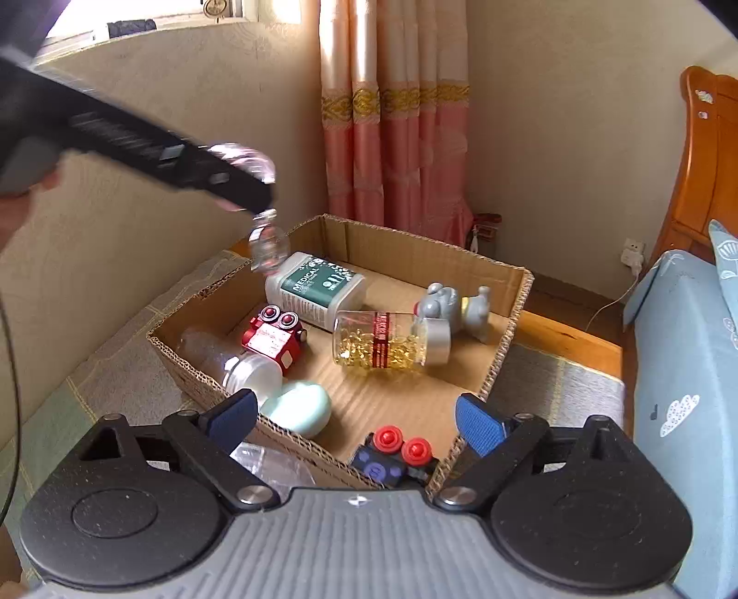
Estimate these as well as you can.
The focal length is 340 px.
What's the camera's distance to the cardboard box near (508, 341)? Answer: Approx. 23.3 centimeters.
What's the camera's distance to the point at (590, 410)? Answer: Approx. 25.8 centimeters.
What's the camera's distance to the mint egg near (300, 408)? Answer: Approx. 24.5 centimeters.
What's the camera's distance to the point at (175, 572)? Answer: Approx. 3.4 centimeters.
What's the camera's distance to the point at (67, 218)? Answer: Approx. 27.9 centimeters.
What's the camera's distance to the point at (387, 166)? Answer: Approx. 64.8 centimeters.
